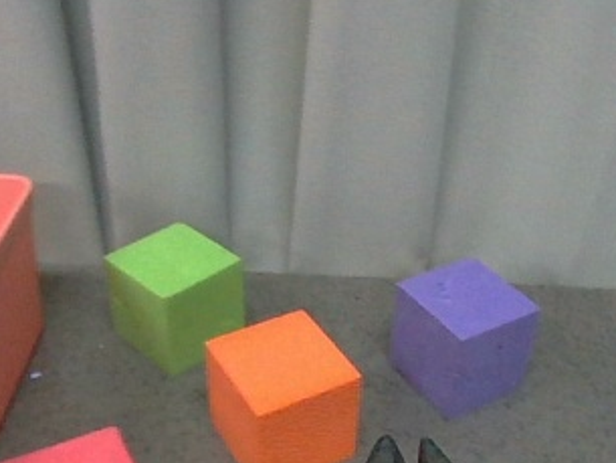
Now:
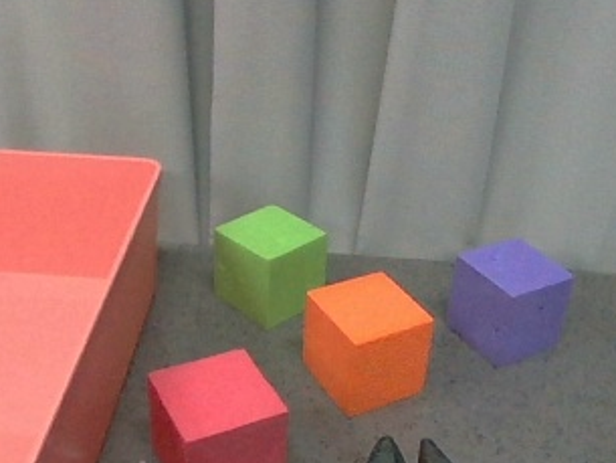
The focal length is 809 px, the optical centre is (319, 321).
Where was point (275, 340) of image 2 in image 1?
[180, 391]
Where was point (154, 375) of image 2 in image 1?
out of view
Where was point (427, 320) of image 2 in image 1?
[353, 377]
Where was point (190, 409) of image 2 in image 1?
out of view
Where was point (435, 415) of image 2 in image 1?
out of view
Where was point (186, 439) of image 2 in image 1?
out of view
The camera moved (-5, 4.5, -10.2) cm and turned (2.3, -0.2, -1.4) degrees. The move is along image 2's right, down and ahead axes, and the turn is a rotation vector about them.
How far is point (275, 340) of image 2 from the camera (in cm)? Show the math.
Match in image 1: (180, 391)
Lens distortion: small
Without the rotation = (180, 391) rotated by (-2.3, 0.2, 1.4) degrees = (180, 420)
Shift in x = 180 - 275 = -95 px
Pixels from centre = 180 - 319 = -139 px
Depth = (focal length · move right - pixels from centre · move ahead) / shift = (809 · (-5) - (-139) · (-10.2)) / (-95) = (-4045 - 1417.8) / (-95) = -5462.8 / (-95) = 57.5 cm
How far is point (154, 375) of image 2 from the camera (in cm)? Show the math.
Match in image 1: out of view, so can't triangulate
Depth by eye ≈ 44.9 cm
